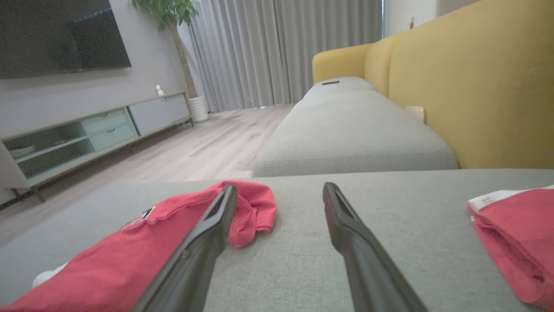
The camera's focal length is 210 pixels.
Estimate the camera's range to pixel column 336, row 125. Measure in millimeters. 719 millimeters
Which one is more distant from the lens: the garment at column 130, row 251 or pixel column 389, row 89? pixel column 389, row 89
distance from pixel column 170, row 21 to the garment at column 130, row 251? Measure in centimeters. 373.2 centimeters
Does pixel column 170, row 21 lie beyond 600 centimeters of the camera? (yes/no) no
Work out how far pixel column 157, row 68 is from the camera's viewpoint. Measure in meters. 2.940 meters
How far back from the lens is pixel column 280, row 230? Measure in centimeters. 26.7 centimeters
